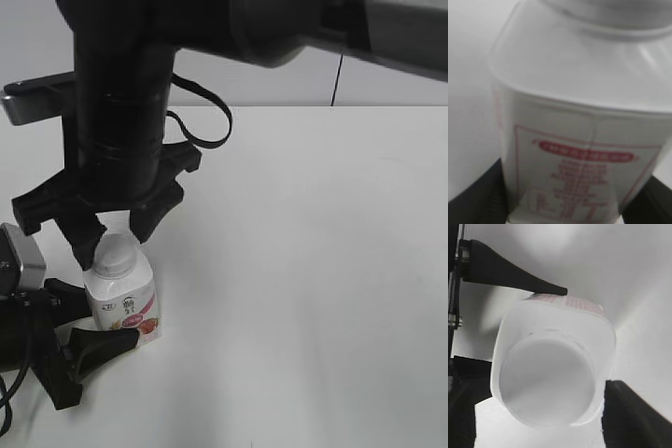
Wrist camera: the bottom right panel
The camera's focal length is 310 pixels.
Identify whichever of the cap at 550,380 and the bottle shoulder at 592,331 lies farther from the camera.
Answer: The bottle shoulder is further.
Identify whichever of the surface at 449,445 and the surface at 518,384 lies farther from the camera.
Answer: The surface at 518,384 is further.
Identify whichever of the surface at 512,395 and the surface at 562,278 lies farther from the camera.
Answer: The surface at 562,278 is further.
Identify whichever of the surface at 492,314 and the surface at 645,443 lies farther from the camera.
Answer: The surface at 492,314 is further.
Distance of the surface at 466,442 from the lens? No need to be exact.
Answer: Roughly 11 cm.
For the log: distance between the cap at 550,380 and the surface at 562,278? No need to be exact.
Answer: That's roughly 13 cm.
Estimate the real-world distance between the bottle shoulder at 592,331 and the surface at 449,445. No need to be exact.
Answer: Estimated: 8 cm.
